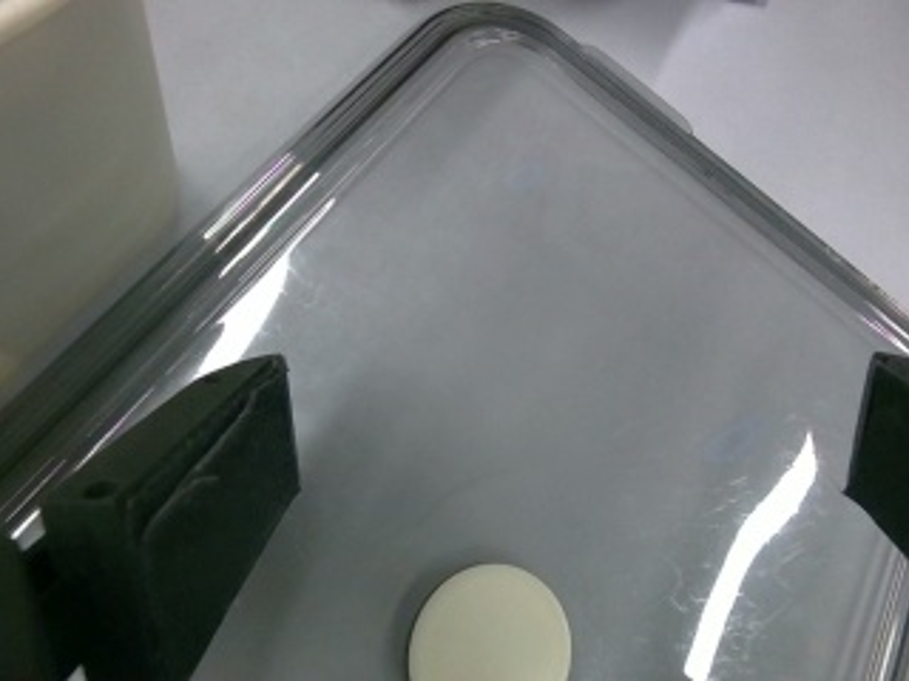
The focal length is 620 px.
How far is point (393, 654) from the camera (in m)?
0.127
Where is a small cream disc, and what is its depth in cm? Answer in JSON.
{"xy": [492, 631], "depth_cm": 12.9}
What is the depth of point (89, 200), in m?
0.098
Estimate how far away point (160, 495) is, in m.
0.061
